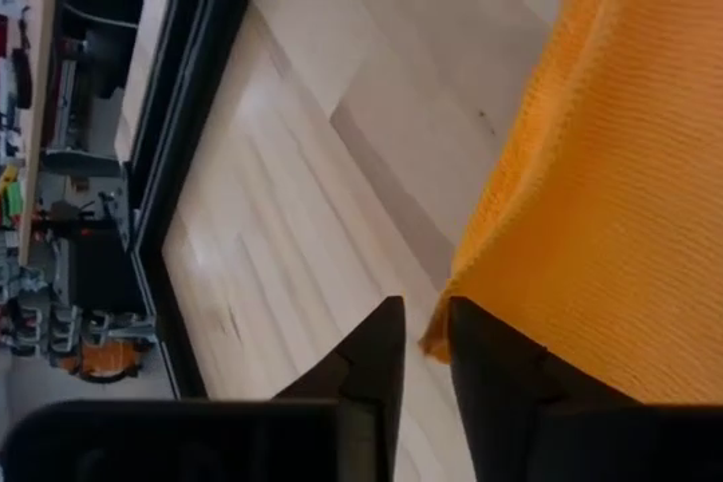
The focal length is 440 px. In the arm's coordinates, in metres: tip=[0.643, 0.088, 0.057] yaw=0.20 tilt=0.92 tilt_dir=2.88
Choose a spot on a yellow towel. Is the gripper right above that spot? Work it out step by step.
Yellow towel: pixel (640, 248)
Spot straight below the gripper: (507, 309)
Offset right in the image: about 0.033 m
Offset up in the image: about 0.018 m
Image right, in the arm's axes = (cos(yaw), sin(yaw)) = (cos(0.20), sin(0.20)) = (0.980, 0.199)
Image up, in the arm's axes = (-sin(yaw), cos(yaw)) = (-0.199, 0.980)
Move = offset right * image right + offset up * image up = 0.033 * (0.980, 0.199) + 0.018 * (-0.199, 0.980) = (0.029, 0.024) m
Goal = tip + move = (0.643, 0.088) + (0.029, 0.024) = (0.672, 0.112) m
Distance to move = sqrt(0.029^2 + 0.024^2) = 0.038 m
Lined up (within 0.02 m)? 0.038 >= 0.02, so no
